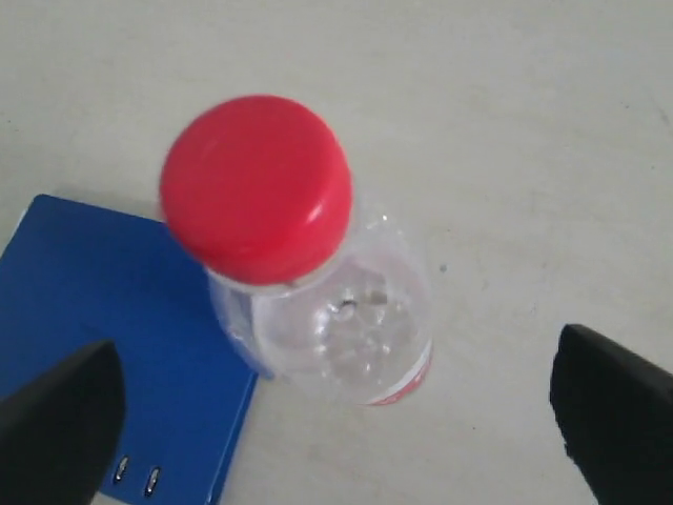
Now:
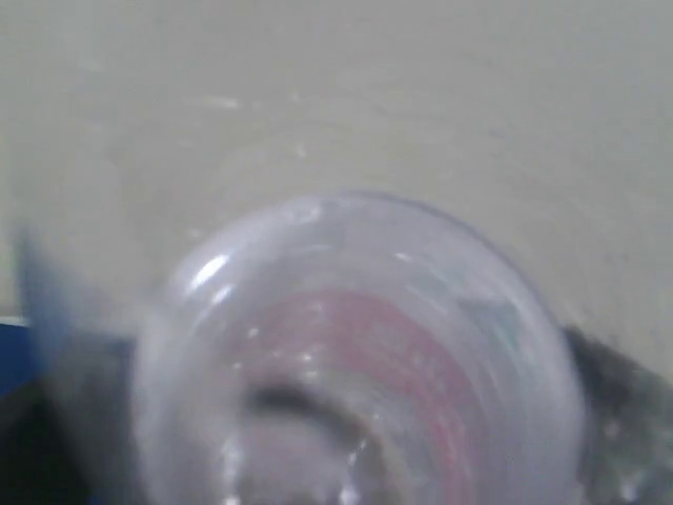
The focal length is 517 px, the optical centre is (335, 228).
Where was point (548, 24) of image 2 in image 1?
out of view
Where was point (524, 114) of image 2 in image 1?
[593, 62]
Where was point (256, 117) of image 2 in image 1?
[353, 73]
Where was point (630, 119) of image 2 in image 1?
out of view
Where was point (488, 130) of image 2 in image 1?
[553, 81]
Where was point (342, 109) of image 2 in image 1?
[424, 63]
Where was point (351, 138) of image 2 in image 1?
[428, 91]
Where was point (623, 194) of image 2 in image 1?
[664, 146]
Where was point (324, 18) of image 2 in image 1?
out of view
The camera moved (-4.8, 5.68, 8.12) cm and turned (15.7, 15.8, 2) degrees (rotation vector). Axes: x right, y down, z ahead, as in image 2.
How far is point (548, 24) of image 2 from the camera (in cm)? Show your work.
Same point in image 1: out of view, so can't triangulate
Depth ≈ 36.9 cm
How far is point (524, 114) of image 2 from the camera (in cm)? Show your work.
Same point in image 1: (593, 62)
Lens distortion: small
Corrected for the turn = (593, 62) rotated by (-15.7, -15.8, -2) degrees = (422, 212)
Disparity in x = 422 - 524 = -102 px
Pixels from centre = 422 - 335 = 87 px
Depth = (focal length * move right - pixels from centre * move ahead) / disparity = (517 * (-4.8) - 87 * 8.12) / (-102) = (-2481.6 - 706.44) / (-102) = -3188.04 / (-102) = 31.3 cm
